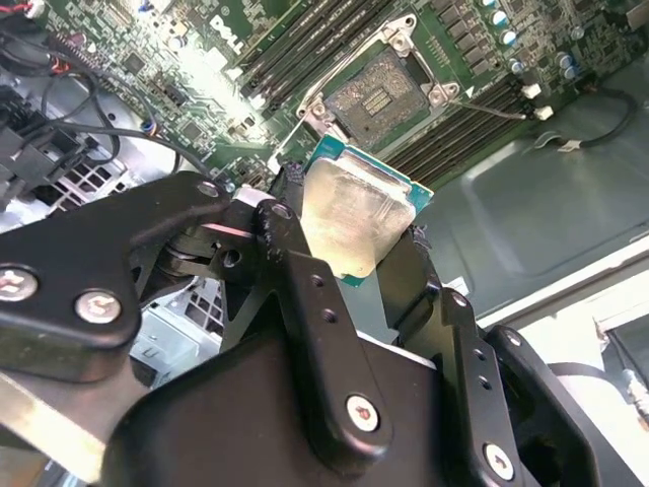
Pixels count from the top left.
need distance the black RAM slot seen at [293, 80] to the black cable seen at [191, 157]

Best guess: 9.8 cm.

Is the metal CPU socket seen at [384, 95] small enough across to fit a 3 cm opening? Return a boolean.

False

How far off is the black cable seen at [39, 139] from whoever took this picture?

Approximately 24.3 cm.

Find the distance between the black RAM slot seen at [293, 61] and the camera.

27.5 cm, roughly.

